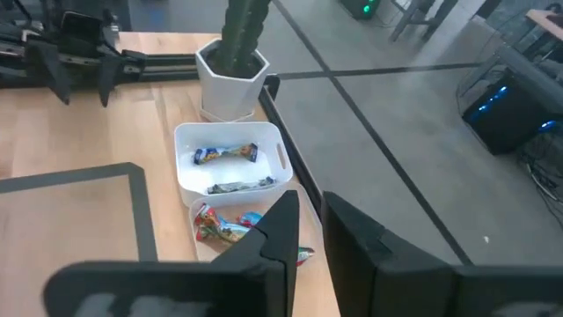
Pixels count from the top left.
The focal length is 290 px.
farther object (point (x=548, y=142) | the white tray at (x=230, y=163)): point (x=548, y=142)
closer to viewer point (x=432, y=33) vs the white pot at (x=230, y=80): white pot at (x=230, y=80)
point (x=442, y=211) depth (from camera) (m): 1.872
